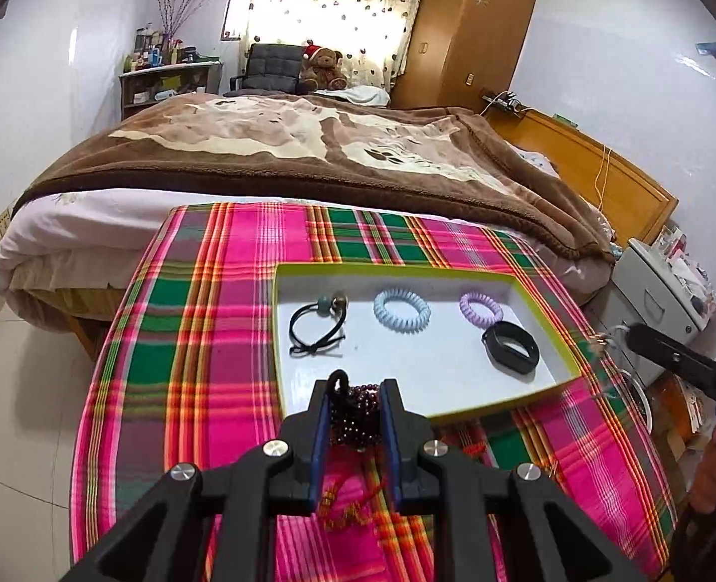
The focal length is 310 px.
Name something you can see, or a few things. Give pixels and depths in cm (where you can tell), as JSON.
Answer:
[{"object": "thin black elastic tie", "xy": [315, 323]}, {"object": "smooth matte black band", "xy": [511, 349]}, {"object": "pale blue spiral coil ring", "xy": [401, 310]}, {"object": "tray", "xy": [399, 272], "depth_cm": 30.1}, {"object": "plaid cloth", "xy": [182, 366], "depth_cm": 19.8}, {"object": "lilac spiral coil ring", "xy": [481, 308]}]

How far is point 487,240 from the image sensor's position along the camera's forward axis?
1.511ft

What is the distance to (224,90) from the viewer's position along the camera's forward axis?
1.921 m

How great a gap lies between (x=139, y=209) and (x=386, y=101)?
2.252 meters

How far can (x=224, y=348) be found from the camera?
22.2 centimetres

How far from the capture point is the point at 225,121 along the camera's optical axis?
0.858 meters

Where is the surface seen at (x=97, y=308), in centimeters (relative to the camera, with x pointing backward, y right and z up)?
(-44.3, -50.9, -2.5)

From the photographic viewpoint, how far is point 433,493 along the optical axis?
0.063 metres

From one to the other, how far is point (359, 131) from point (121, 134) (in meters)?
0.879

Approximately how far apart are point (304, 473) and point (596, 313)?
1167mm

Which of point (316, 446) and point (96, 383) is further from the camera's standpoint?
point (96, 383)

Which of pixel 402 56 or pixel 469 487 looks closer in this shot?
pixel 469 487

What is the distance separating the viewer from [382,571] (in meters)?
0.125

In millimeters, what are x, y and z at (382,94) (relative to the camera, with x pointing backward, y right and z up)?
(-2086, 196, 1567)

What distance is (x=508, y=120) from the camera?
1626mm

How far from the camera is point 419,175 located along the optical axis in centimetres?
78.4

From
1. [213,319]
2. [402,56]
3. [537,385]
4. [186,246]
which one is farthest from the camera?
[402,56]

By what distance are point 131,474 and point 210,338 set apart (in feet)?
0.409
